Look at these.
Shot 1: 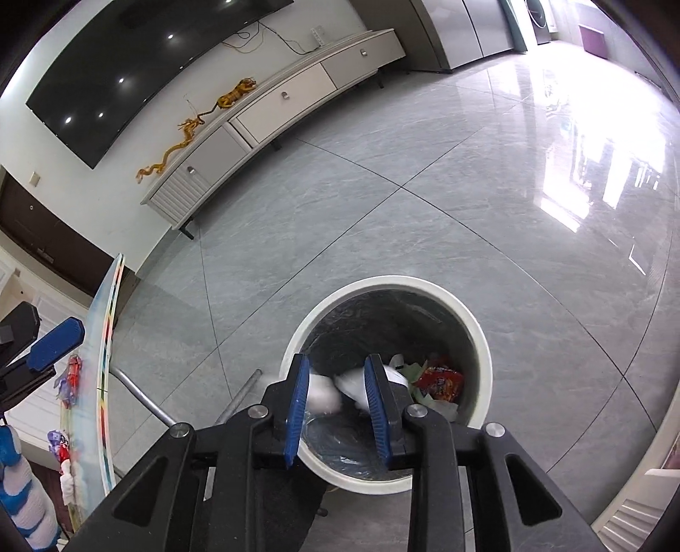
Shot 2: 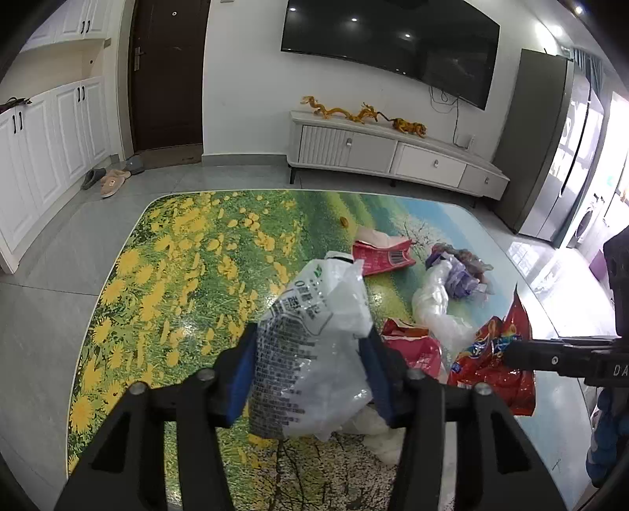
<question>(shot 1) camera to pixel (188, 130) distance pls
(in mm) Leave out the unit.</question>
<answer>1080</answer>
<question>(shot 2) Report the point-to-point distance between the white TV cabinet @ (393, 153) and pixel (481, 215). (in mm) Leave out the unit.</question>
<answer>972</answer>
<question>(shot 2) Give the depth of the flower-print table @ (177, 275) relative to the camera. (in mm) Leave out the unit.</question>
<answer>212</answer>
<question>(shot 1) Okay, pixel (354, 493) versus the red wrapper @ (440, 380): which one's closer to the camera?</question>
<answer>red wrapper @ (440, 380)</answer>
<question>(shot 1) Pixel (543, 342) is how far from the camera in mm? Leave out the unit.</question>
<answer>390</answer>
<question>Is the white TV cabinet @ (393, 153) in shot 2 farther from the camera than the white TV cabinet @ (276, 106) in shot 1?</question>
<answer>yes</answer>
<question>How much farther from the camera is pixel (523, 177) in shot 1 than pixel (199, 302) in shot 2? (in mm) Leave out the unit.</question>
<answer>365</answer>
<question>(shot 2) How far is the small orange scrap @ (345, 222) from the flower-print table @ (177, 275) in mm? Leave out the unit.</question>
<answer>206</answer>
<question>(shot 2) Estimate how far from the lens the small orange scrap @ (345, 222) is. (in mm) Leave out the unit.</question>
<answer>301</answer>
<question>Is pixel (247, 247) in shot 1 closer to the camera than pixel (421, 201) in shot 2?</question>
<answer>no</answer>
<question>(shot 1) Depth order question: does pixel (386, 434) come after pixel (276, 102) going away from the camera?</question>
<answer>no</answer>
